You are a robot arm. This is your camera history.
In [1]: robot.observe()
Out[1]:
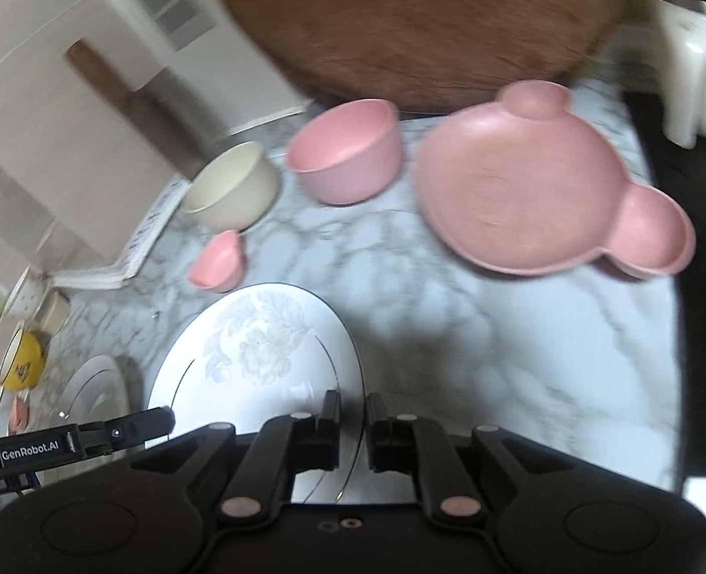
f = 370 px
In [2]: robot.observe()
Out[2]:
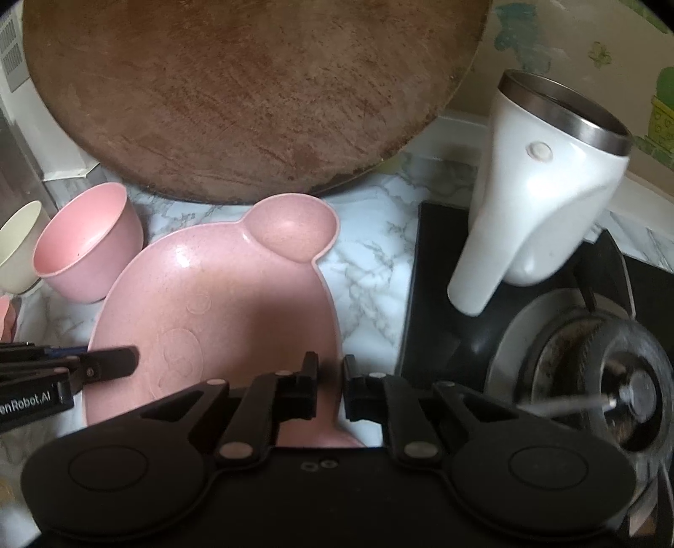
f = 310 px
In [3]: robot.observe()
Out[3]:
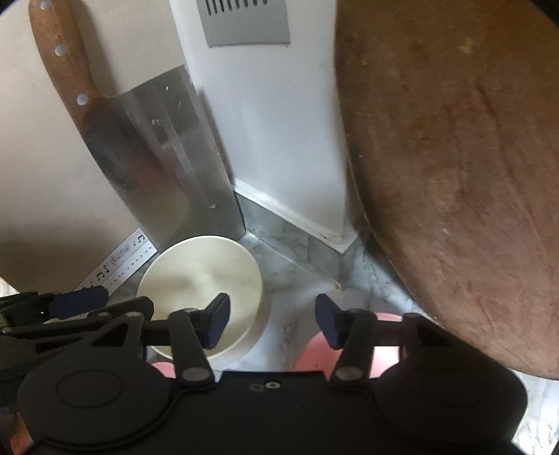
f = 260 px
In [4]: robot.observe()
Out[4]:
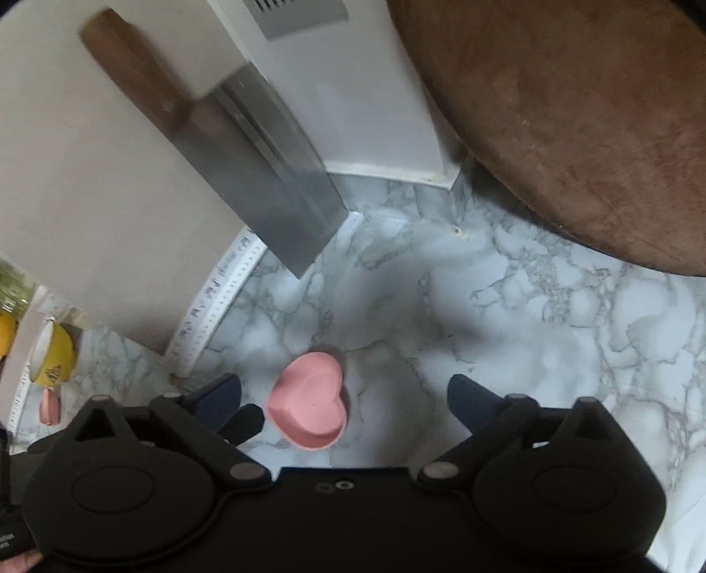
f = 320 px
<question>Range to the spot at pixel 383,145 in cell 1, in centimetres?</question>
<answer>The spot at pixel 383,145 in cell 1 has a depth from the camera of 29.9 centimeters.</answer>
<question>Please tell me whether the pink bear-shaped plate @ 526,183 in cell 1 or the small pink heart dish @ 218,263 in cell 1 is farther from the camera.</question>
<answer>For the pink bear-shaped plate @ 526,183 in cell 1 versus the small pink heart dish @ 218,263 in cell 1, the deeper object is the small pink heart dish.</answer>
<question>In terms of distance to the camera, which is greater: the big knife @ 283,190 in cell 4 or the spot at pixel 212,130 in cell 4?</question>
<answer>Between the spot at pixel 212,130 in cell 4 and the big knife @ 283,190 in cell 4, the one that lies farther from the camera is the big knife @ 283,190 in cell 4.</answer>
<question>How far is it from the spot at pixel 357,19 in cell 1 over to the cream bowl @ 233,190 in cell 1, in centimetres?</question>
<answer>distance from the spot at pixel 357,19 in cell 1 to the cream bowl @ 233,190 in cell 1 is roughly 21.3 centimeters</answer>
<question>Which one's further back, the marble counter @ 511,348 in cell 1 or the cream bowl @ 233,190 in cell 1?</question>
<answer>Of the marble counter @ 511,348 in cell 1 and the cream bowl @ 233,190 in cell 1, the one farther from the camera is the cream bowl.</answer>
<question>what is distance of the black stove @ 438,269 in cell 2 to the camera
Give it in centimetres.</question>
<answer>By my estimate, the black stove @ 438,269 in cell 2 is 22.3 centimeters from the camera.</answer>
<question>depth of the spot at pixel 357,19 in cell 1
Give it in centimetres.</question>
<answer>The estimated depth of the spot at pixel 357,19 in cell 1 from the camera is 28.9 centimeters.</answer>
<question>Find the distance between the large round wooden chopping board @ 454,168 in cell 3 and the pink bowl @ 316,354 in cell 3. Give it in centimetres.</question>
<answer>The distance separating the large round wooden chopping board @ 454,168 in cell 3 and the pink bowl @ 316,354 in cell 3 is roughly 13.6 centimeters.</answer>
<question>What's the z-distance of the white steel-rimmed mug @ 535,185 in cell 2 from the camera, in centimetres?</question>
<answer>From where the picture was taken, the white steel-rimmed mug @ 535,185 in cell 2 is about 11.4 centimeters away.</answer>
